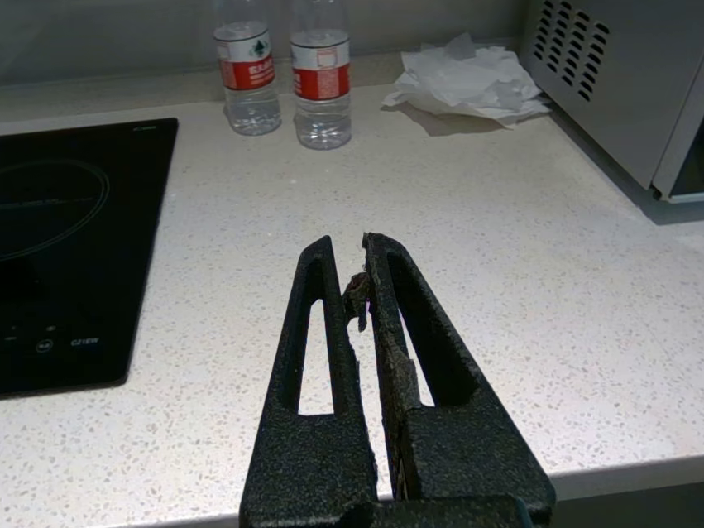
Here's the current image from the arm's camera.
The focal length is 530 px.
Which of the surface at <328, 93> or the surface at <253, 256> is the shorter distance from the camera? The surface at <253, 256>
The surface at <510, 106> is how far from the camera, in centimetres? No need to be exact. Don't use digits. Sixty-five centimetres
What's the z-distance of the surface at <41, 337> from the camera, in centimetres? No need to be exact. Don't use digits. Forty centimetres
What's farther from the viewpoint: the surface at <132, 463> or the surface at <193, 280>? The surface at <193, 280>
What's the depth of the surface at <307, 217> in this frame, in centimetres? No need to be exact. Don't use digits. Fifty-two centimetres
